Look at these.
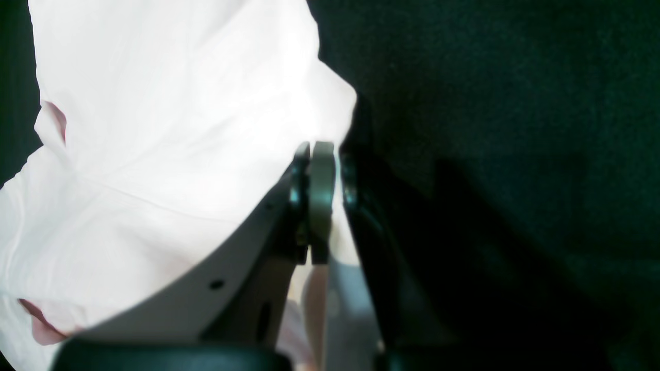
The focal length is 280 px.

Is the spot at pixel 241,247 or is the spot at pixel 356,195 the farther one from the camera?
spot at pixel 356,195
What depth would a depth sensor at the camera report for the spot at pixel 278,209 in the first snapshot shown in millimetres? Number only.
84
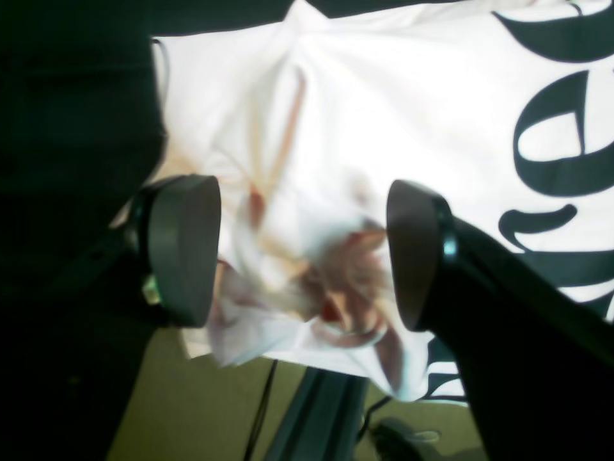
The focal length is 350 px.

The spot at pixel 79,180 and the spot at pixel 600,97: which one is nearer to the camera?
spot at pixel 600,97
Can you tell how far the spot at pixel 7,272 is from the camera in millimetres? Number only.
315
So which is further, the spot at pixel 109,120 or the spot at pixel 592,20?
spot at pixel 109,120
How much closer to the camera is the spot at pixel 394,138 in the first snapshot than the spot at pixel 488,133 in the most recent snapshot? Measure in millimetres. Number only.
73
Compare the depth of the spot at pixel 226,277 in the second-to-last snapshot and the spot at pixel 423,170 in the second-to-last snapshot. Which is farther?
spot at pixel 423,170 in the second-to-last snapshot
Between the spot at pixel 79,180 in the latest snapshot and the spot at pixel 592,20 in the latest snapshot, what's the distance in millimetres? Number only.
321
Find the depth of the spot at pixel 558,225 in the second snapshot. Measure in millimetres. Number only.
180
